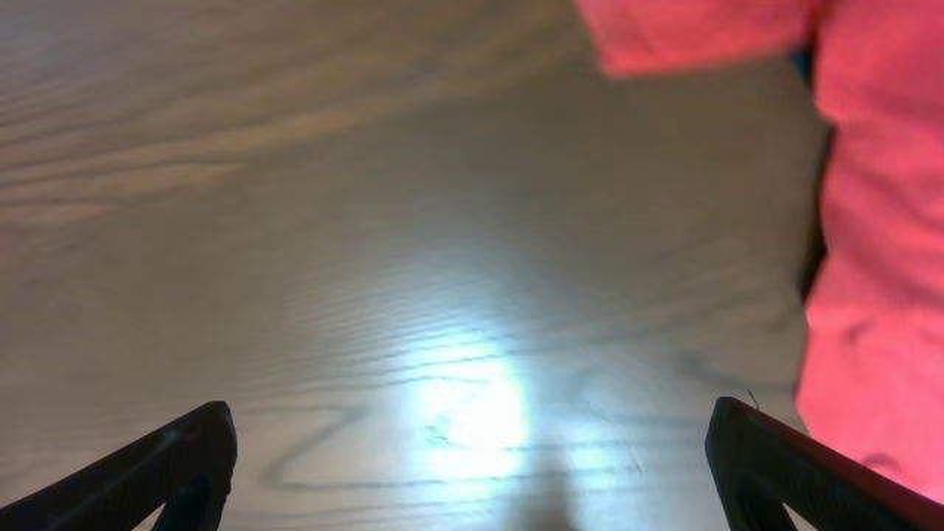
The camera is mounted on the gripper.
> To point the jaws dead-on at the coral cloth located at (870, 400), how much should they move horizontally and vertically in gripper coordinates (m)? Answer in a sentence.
It's 0.221 m right and 0.106 m down.
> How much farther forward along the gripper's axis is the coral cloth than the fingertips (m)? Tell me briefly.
0.135 m or so.
